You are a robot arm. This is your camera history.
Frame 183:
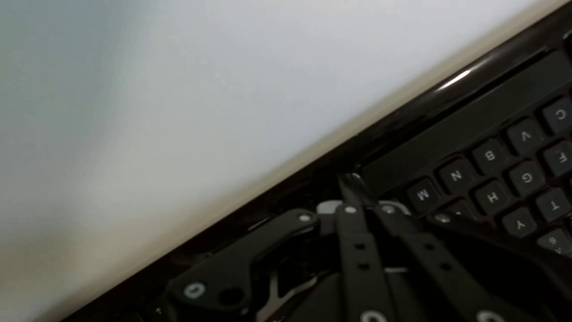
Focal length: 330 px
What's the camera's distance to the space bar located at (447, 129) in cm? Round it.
16

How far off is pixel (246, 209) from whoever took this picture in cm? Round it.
17

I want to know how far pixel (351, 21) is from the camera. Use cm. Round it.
17

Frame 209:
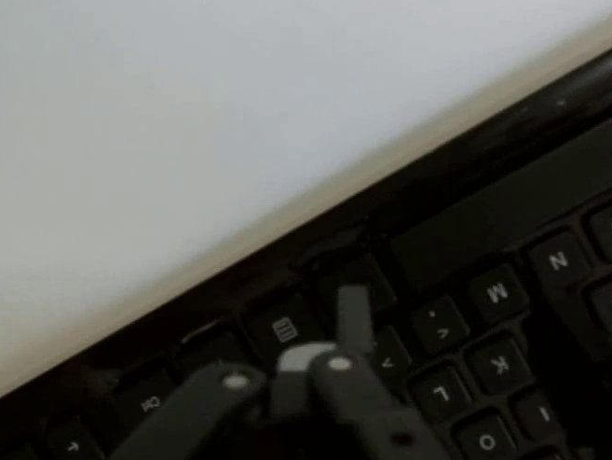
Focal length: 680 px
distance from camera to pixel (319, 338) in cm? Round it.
19

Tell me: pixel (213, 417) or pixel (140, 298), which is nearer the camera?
pixel (213, 417)

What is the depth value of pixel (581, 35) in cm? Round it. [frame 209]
19

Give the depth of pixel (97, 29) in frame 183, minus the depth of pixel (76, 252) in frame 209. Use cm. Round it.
-4

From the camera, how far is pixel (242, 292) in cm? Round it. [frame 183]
9

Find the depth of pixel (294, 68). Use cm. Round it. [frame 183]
17

